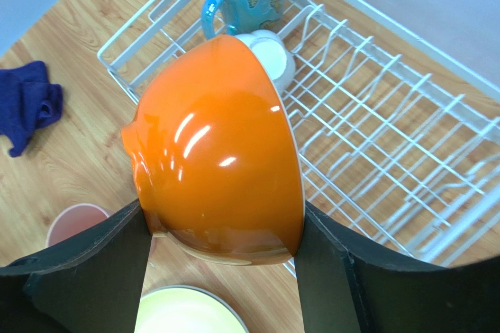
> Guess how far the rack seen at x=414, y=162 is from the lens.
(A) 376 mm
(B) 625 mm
(A) 376 mm
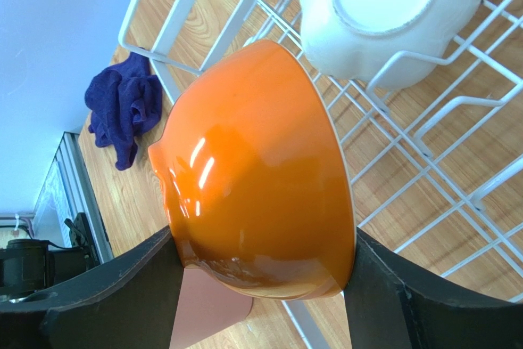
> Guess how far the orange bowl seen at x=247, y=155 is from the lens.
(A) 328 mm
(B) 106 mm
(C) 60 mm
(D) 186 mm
(B) 106 mm
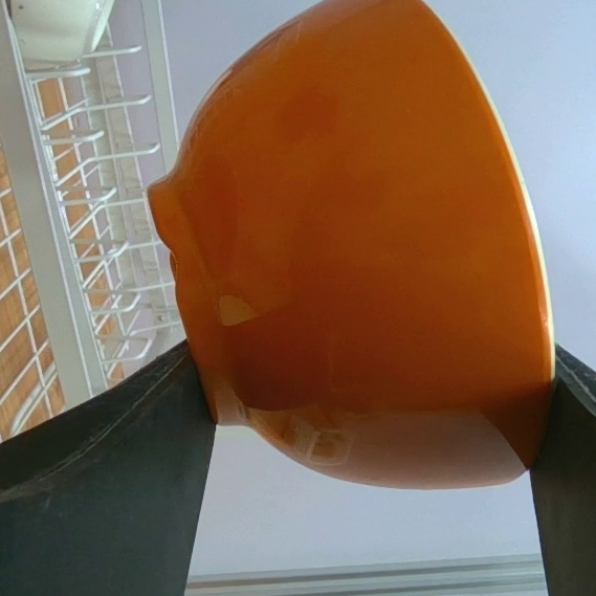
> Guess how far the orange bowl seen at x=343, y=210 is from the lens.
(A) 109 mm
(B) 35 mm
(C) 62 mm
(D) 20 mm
(A) 109 mm
